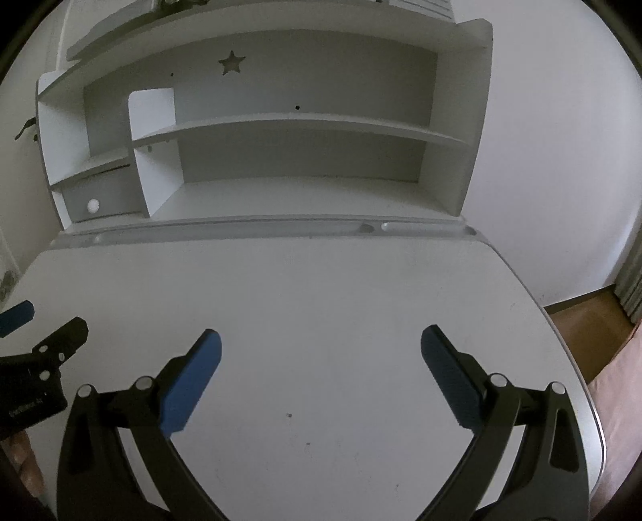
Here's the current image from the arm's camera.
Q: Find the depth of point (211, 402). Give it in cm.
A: 12.8
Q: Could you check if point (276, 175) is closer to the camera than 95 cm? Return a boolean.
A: true
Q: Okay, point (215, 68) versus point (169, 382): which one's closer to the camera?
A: point (169, 382)
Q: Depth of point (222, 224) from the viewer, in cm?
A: 29.3
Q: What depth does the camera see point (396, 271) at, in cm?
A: 24.2
